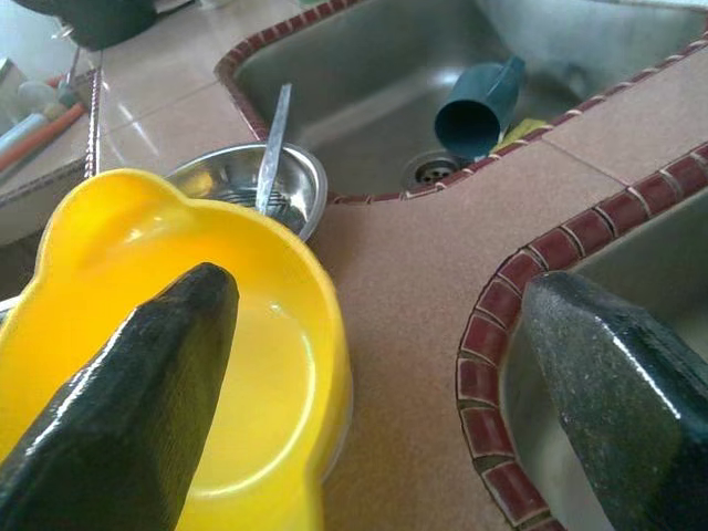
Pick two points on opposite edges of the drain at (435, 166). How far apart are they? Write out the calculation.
Actual span ≈ 6.7 cm
Edge pixels: (404, 177), (457, 159)
Span in the image = sqrt((457 - 404)^2 + (177 - 159)^2) = 56 px
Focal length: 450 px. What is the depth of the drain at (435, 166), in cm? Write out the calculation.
Depth = focal length * actual span / span in the image = 450 * 6.7 / 56 = 53.8 cm
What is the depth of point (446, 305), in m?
0.196
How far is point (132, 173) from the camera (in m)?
0.156
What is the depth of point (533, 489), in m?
0.154
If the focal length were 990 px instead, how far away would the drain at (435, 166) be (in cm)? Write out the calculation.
Depth = focal length * actual span / span in the image = 990 * 6.7 / 56 = 118.4 cm
